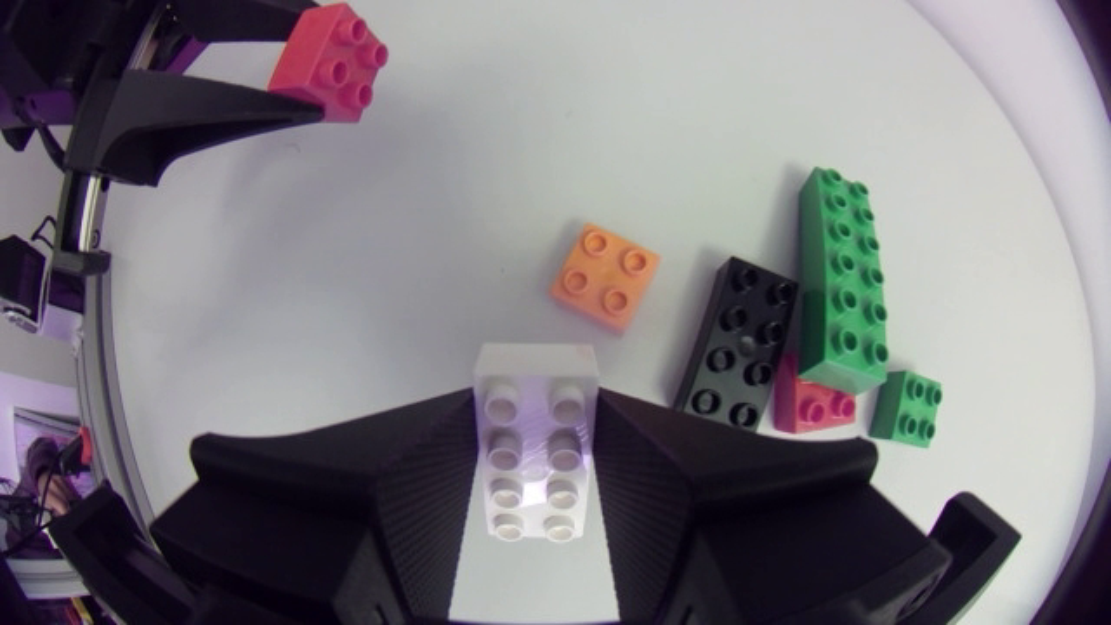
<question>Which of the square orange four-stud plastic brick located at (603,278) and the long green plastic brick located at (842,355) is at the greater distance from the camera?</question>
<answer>the square orange four-stud plastic brick</answer>
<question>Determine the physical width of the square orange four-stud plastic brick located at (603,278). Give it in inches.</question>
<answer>1.2 in</answer>
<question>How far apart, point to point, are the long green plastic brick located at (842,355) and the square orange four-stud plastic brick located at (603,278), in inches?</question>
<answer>3.6 in</answer>
